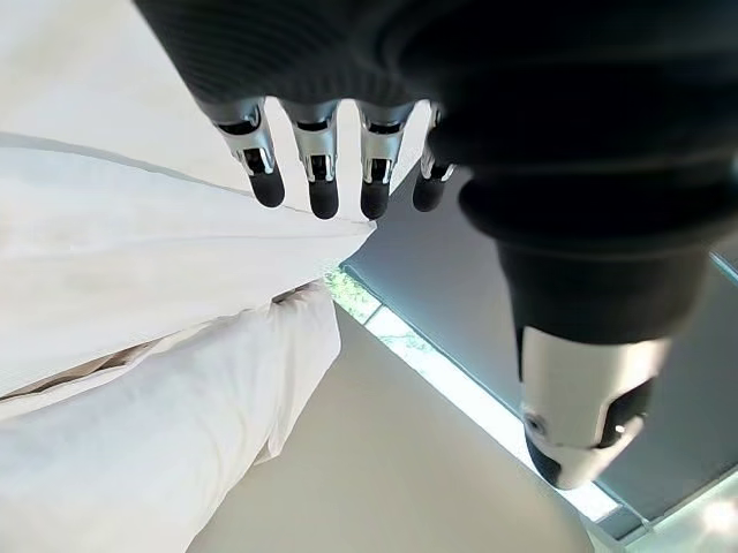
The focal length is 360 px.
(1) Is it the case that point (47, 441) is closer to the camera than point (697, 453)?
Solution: Yes
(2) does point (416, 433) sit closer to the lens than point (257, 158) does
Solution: No
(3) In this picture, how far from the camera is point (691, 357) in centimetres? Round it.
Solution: 120 cm
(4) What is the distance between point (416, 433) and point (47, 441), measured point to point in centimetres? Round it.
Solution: 93 cm
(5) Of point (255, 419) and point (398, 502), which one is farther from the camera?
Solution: Point (398, 502)
